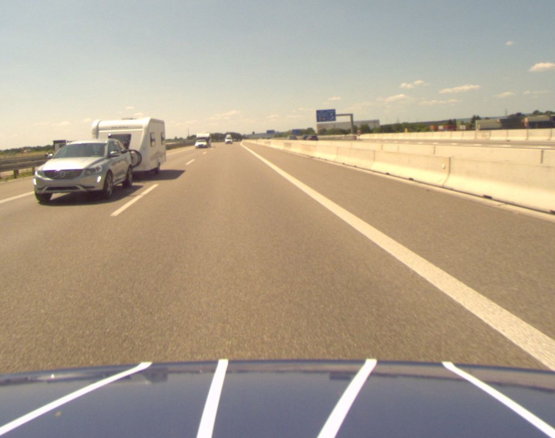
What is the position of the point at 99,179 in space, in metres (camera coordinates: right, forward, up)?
(-4.62, 10.78, 0.99)

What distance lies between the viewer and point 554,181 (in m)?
8.19

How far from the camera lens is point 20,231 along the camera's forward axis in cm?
804

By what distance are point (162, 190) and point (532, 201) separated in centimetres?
971

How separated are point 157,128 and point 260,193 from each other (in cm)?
840

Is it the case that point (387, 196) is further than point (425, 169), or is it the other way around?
point (425, 169)

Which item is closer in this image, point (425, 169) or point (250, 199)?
point (250, 199)

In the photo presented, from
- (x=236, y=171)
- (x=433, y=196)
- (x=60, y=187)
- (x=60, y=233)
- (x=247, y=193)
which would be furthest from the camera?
(x=236, y=171)

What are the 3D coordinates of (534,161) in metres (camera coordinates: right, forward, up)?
(6.61, 12.33, 1.61)

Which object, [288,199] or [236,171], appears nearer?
[288,199]

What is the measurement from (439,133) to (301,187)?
198ft

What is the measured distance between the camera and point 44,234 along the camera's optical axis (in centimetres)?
772

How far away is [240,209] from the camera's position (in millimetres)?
10228

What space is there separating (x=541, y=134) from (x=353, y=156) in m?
32.4

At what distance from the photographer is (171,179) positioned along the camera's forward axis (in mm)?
17413

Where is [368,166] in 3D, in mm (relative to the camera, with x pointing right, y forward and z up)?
(3543, 18166, 2175)

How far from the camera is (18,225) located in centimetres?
866

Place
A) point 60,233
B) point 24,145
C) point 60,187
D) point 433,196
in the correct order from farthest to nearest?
1. point 24,145
2. point 433,196
3. point 60,187
4. point 60,233

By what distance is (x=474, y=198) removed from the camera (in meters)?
10.5

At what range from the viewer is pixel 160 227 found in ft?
27.0

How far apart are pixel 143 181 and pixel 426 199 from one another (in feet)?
35.0

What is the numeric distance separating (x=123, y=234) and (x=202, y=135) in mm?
69297

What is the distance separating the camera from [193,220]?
8860 mm
